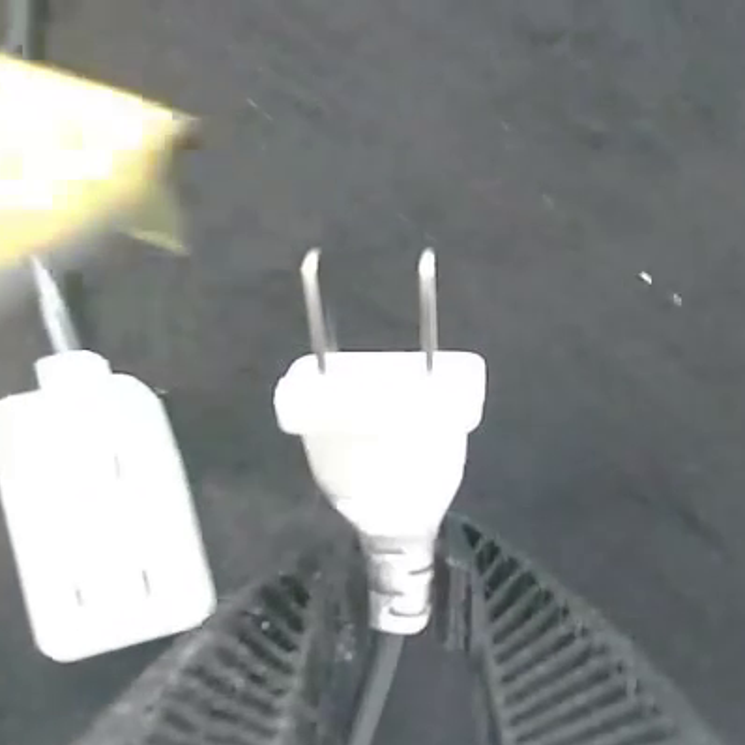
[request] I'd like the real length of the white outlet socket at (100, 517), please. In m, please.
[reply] Approximately 0.059 m.
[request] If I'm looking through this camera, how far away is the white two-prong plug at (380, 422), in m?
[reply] Around 0.105 m.
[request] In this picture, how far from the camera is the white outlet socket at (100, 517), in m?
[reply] Close to 0.158 m.
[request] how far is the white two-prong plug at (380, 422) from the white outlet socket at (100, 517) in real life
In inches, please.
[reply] roughly 3.2 in
